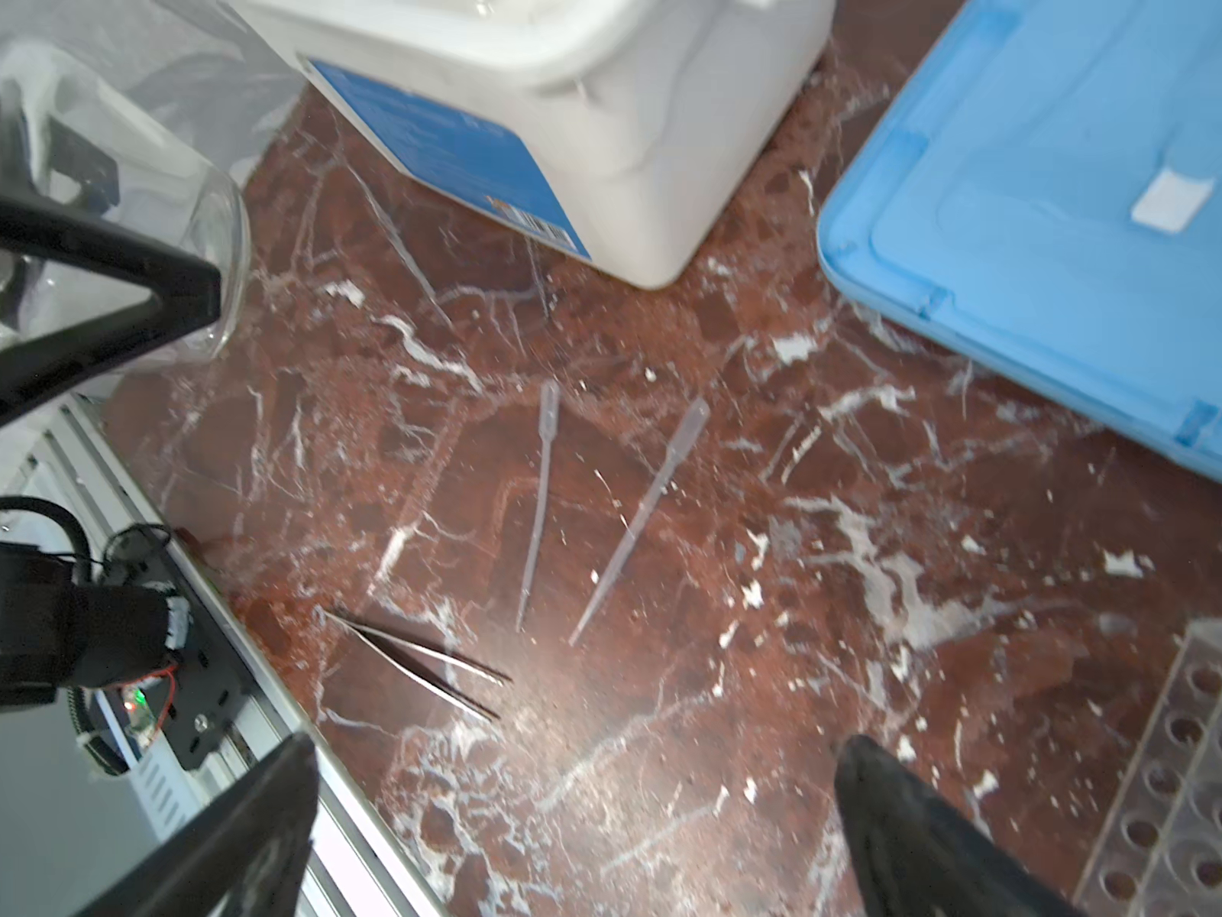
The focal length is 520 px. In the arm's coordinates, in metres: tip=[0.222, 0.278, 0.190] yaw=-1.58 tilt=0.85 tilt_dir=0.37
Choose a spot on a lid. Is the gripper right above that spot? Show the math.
Lid: at (1074, 208)
Where the gripper would land: (707, 682)
Gap right in the image ~ 0.185 m
Gap up in the image ~ 0.197 m
Image right, in the arm's axes = (cos(yaw), sin(yaw)) = (cos(-1.58), sin(-1.58)) = (-0.009, -1.000)
Image up, in the arm's axes = (-sin(yaw), cos(yaw)) = (1.000, -0.009)
Move = gap right * image right + gap up * image up = 0.185 * (-0.009, -1.000) + 0.197 * (1.000, -0.009) = (0.195, -0.187) m
New position = tip + move = (0.222, 0.278) + (0.195, -0.187) = (0.417, 0.091) m
Distance to move = sqrt(0.195**2 + (-0.187)**2) = 0.270 m
Lined up (within 0.02 m)? 0.270 >= 0.02, so no
